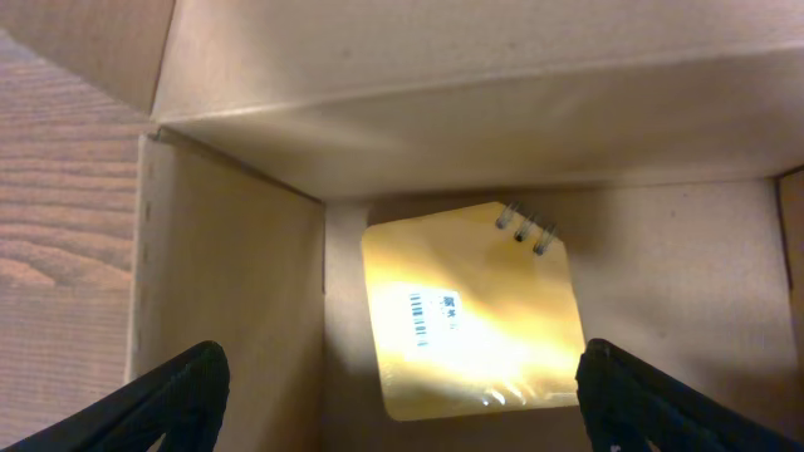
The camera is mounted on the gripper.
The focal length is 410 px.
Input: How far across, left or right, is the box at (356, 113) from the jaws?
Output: 1.0 centimeters left
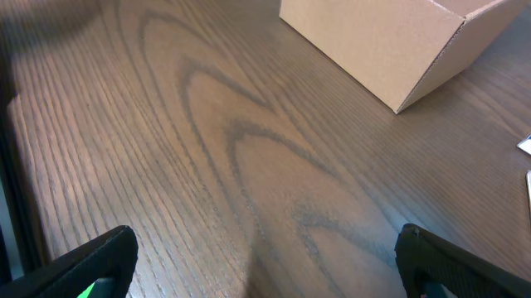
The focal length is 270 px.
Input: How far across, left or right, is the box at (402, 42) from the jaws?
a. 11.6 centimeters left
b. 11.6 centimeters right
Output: b
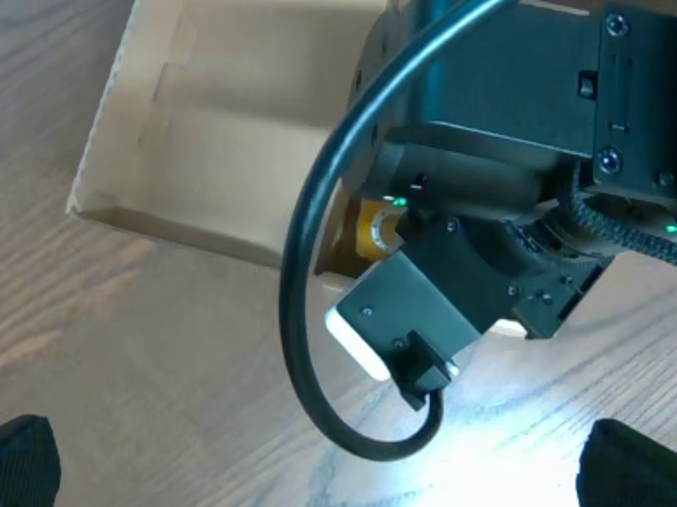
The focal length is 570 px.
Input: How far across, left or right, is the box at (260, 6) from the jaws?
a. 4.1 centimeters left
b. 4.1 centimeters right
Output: a
